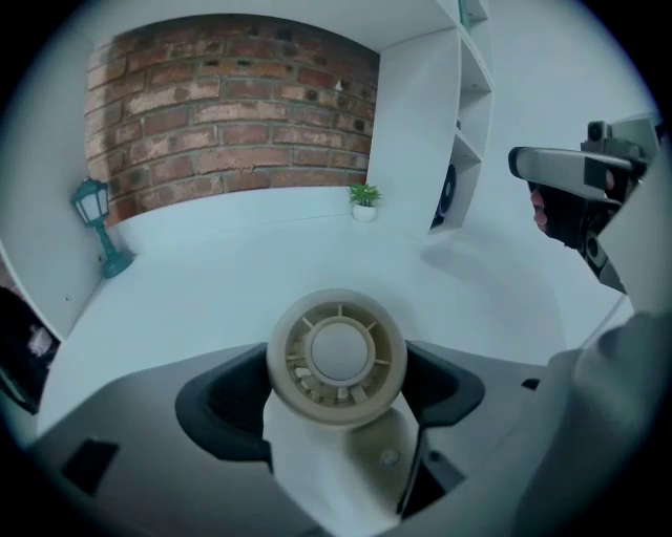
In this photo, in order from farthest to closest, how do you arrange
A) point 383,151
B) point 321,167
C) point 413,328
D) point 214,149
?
point 321,167
point 383,151
point 214,149
point 413,328

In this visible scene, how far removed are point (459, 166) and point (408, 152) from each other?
26.5cm

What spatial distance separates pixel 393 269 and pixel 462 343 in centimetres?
14.3

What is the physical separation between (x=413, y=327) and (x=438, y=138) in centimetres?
36.4

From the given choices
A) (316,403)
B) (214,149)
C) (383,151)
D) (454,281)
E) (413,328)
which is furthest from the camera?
(383,151)

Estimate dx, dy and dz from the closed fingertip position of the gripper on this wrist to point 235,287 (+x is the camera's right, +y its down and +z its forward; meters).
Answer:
(-0.140, -0.025, 0.079)

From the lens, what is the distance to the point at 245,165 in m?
0.333

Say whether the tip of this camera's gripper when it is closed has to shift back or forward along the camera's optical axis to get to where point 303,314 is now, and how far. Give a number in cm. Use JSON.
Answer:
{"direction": "back", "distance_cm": 2.1}

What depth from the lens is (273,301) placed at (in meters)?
0.178

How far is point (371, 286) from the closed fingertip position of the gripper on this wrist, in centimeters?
10.7

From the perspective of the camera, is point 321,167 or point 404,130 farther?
point 321,167

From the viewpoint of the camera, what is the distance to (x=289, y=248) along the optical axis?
0.278 metres

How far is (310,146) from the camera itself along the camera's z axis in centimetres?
39.0

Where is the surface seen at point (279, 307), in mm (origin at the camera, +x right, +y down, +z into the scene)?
(-63, 47, 171)

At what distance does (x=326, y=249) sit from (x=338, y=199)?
0.717 feet

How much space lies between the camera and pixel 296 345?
0.087m

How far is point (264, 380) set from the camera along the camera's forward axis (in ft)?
0.274

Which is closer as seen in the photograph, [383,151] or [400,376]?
[400,376]

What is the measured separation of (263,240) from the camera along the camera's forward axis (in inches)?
11.56

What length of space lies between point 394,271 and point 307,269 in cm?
13.4

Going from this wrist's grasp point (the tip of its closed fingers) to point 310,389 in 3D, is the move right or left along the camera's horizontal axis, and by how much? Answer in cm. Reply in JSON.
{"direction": "left", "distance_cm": 2.3}

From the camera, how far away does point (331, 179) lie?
483 millimetres

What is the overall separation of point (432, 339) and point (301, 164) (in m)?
0.499

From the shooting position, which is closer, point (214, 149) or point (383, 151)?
point (214, 149)

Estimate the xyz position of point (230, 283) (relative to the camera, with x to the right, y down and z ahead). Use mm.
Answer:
(-145, 24, 195)

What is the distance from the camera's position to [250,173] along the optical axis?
351 millimetres

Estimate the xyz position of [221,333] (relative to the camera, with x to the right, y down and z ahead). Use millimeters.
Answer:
(-118, 68, 136)
